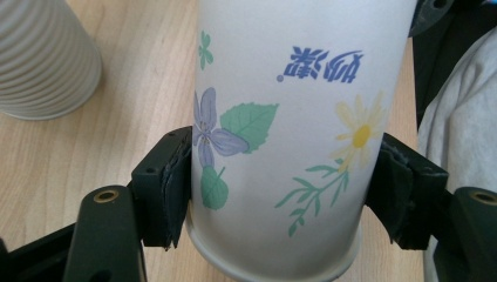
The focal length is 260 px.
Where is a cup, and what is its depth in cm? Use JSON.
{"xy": [300, 58], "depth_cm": 5.5}
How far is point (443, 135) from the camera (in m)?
0.205
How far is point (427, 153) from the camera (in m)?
0.210
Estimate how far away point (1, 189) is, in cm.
14.9
